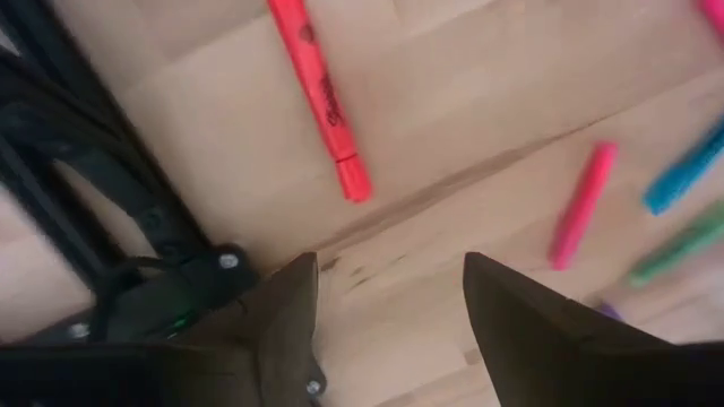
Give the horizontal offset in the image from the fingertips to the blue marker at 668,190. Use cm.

19.3 cm right.

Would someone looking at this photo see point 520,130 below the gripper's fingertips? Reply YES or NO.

NO.

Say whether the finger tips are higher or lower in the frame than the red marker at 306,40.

Lower.

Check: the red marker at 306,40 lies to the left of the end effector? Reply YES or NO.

YES.

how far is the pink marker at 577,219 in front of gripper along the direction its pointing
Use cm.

12.7 cm.

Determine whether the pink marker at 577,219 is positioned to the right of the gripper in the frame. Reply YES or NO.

YES.

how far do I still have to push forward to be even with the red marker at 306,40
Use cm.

11.8 cm.

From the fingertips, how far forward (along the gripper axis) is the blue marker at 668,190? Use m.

0.131 m.

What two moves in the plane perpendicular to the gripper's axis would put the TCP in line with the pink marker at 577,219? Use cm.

13.4 cm right; 3.8 cm down.

